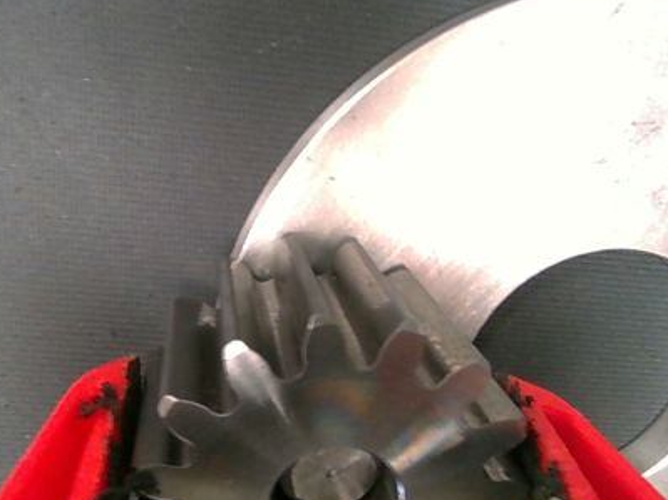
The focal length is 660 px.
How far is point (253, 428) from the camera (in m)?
0.075
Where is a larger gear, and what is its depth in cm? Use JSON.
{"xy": [340, 427], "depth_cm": 7.6}
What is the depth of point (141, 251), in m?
0.110
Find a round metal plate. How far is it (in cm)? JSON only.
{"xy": [523, 142], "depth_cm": 10.5}
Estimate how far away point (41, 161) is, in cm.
10.4
